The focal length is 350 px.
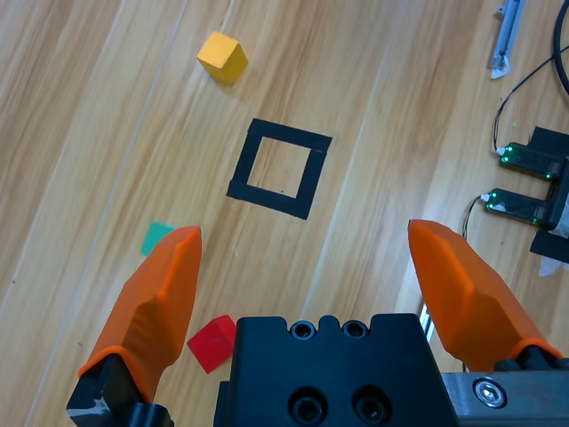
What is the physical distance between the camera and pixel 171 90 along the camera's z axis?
463mm

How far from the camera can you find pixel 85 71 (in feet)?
1.634

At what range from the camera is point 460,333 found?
101 mm

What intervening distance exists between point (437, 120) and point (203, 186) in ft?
0.931

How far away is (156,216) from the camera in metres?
0.439

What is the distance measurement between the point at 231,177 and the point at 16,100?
36.8cm

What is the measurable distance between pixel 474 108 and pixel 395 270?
0.657 ft

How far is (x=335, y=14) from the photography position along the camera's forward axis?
43.4 centimetres

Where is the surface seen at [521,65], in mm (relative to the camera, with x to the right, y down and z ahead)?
(261, -166, 380)

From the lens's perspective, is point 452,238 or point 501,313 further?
point 452,238

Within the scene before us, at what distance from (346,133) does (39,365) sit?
0.478 meters

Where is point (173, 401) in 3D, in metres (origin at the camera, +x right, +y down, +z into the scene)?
(-0.126, 0.213, 0.397)

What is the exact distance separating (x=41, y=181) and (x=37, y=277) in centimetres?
13.1

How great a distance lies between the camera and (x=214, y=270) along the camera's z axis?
412mm

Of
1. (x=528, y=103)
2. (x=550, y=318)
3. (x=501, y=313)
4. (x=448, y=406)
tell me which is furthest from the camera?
(x=528, y=103)

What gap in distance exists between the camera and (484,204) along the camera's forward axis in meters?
0.358

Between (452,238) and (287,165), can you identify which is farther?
(287,165)

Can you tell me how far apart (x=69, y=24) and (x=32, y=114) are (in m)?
0.146

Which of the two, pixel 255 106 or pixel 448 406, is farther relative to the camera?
pixel 255 106

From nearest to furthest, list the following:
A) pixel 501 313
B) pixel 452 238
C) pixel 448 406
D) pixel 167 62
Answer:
pixel 448 406 → pixel 501 313 → pixel 452 238 → pixel 167 62

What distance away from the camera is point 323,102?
41.9cm

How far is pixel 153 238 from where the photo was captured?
0.389 m

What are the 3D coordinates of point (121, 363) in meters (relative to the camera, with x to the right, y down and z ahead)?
(-0.037, 0.033, 0.078)
